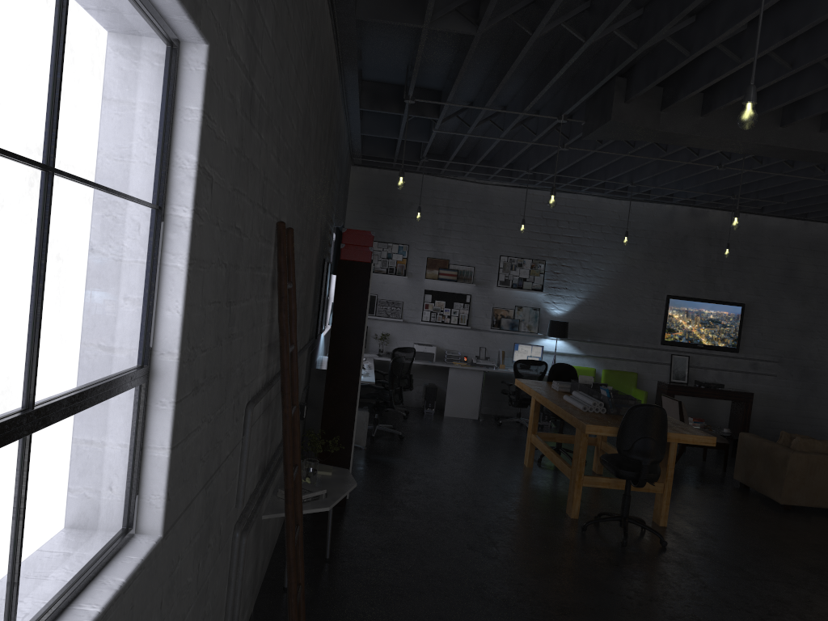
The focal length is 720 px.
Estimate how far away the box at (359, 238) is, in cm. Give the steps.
Edge pixels: (342, 236), (373, 239)
True size ≈ 26.4 cm
Apparent size = sqrt((373 - 342)^2 + (239 - 236)^2) = 31 px
Distance = focal length * true size / apparent size = 720 * 26.4 / 31 = 613.2 cm
